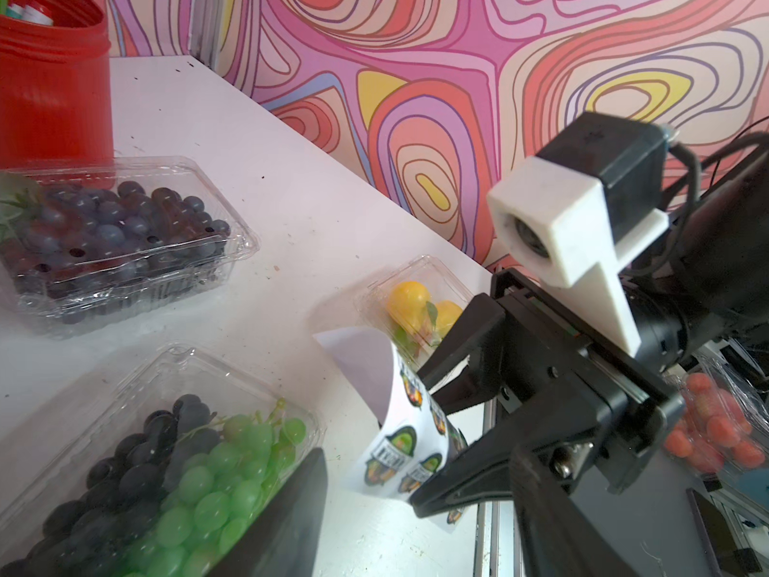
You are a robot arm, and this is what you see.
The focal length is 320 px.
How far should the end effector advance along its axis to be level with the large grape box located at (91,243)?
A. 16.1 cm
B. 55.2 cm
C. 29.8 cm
A. 16.1 cm
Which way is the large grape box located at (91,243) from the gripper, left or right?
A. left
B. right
A. left
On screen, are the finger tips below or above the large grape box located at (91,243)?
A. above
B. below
B. below
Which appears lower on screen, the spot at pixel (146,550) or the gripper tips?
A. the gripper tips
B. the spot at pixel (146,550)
B. the spot at pixel (146,550)
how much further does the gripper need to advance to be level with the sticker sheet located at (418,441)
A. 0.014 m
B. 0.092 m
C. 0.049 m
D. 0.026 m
A. 0.014 m
